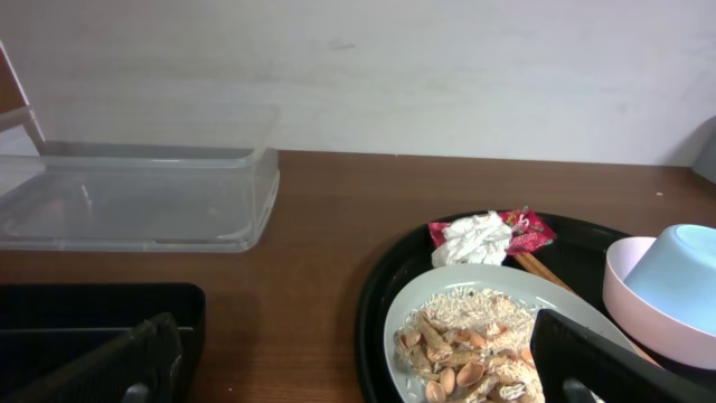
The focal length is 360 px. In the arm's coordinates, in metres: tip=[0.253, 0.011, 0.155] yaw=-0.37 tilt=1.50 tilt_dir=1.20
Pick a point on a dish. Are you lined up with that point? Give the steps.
Dish: pixel (523, 286)
Spot straight below the gripper: below the image
Error right in the image ≈ 0.158 m
Error up in the image ≈ 0.182 m
Image right, in the arm's axes = (cos(yaw), sin(yaw)) = (cos(-0.37), sin(-0.37)) = (0.932, -0.362)
Image up, in the arm's axes = (-sin(yaw), cos(yaw)) = (0.362, 0.932)
Move = error right * image right + error up * image up = 0.158 * (0.932, -0.362) + 0.182 * (0.362, 0.932) = (0.213, 0.112) m
Target = tip + move = (0.253, 0.011) + (0.213, 0.112) = (0.466, 0.123) m
Distance to move = sqrt(0.213^2 + 0.112^2) = 0.241 m
Lined up (within 0.02 m)? 0.241 >= 0.02, so no
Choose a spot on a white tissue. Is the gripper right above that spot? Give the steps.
White tissue: pixel (478, 235)
Spot straight below the gripper: below the image
Error right in the image ≈ 0.128 m
Error up in the image ≈ 0.237 m
Image right, in the arm's axes = (cos(yaw), sin(yaw)) = (cos(-0.37), sin(-0.37)) = (0.932, -0.362)
Image up, in the arm's axes = (-sin(yaw), cos(yaw)) = (0.362, 0.932)
Move = error right * image right + error up * image up = 0.128 * (0.932, -0.362) + 0.237 * (0.362, 0.932) = (0.205, 0.175) m
Target = tip + move = (0.253, 0.011) + (0.205, 0.175) = (0.458, 0.186) m
Distance to move = sqrt(0.205^2 + 0.175^2) = 0.270 m
Lined up (within 0.02 m)? 0.270 >= 0.02, so no
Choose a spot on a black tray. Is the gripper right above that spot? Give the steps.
Black tray: pixel (575, 255)
Spot straight below the gripper: below the image
Error right in the image ≈ 0.243 m
Error up in the image ≈ 0.244 m
Image right, in the arm's axes = (cos(yaw), sin(yaw)) = (cos(-0.37), sin(-0.37)) = (0.932, -0.362)
Image up, in the arm's axes = (-sin(yaw), cos(yaw)) = (0.362, 0.932)
Move = error right * image right + error up * image up = 0.243 * (0.932, -0.362) + 0.244 * (0.362, 0.932) = (0.315, 0.139) m
Target = tip + move = (0.253, 0.011) + (0.315, 0.139) = (0.568, 0.150) m
Distance to move = sqrt(0.315^2 + 0.139^2) = 0.344 m
Lined up (within 0.02 m)? 0.344 >= 0.02, so no
